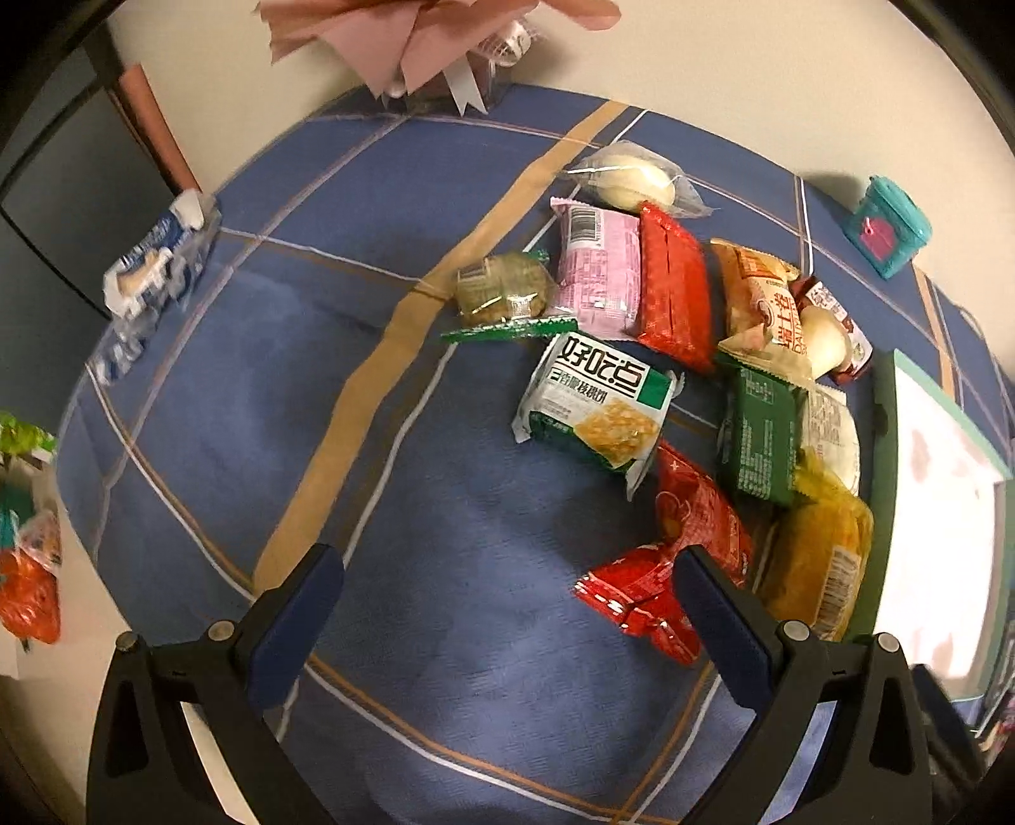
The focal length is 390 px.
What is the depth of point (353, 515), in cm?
18.8
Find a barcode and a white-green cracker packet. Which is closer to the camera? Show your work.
Barcode: pixel (583, 230), depth ≈ 20.3 cm
White-green cracker packet: pixel (594, 399), depth ≈ 17.8 cm
Comparison: 17.8 < 20.3
Closer: white-green cracker packet
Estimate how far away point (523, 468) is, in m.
0.19
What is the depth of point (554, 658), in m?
0.16
